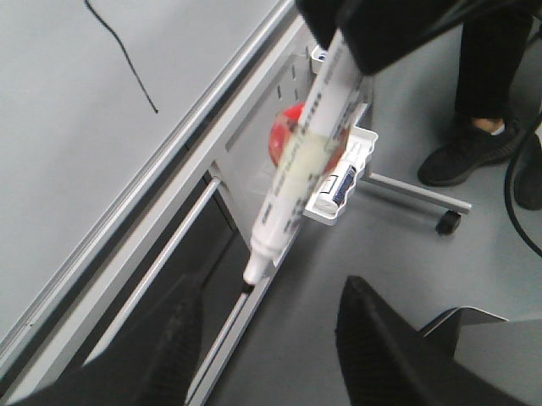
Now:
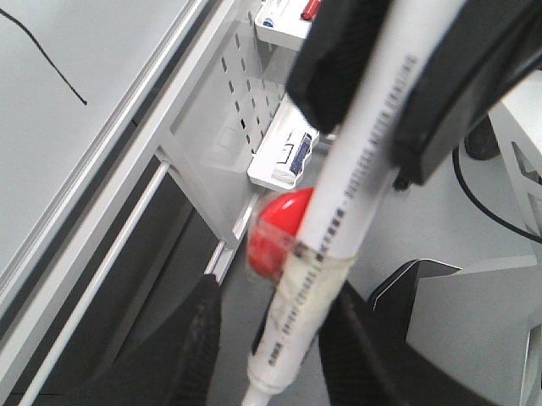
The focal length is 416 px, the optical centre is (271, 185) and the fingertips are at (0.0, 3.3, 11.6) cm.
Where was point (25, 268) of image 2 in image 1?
[94, 248]
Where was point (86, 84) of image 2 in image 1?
[159, 96]
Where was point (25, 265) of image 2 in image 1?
[94, 244]
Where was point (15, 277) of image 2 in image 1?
[85, 253]
